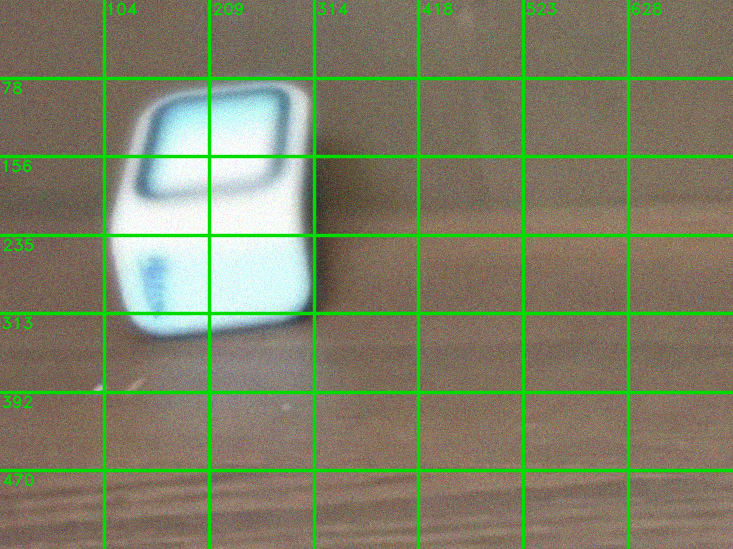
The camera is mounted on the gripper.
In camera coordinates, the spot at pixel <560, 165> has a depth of 628mm.
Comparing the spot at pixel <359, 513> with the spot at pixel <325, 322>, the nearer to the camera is the spot at pixel <359, 513>.
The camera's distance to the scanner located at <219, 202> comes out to 545mm.
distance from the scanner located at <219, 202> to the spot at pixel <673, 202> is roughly 249mm
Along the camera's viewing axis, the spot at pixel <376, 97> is 648mm out.
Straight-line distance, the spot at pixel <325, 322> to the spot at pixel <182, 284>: 68mm.
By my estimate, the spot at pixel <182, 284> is 552mm from the camera.
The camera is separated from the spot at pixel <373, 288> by 583mm.
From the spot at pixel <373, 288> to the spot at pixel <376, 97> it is 127mm.
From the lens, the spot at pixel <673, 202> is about 612mm away.
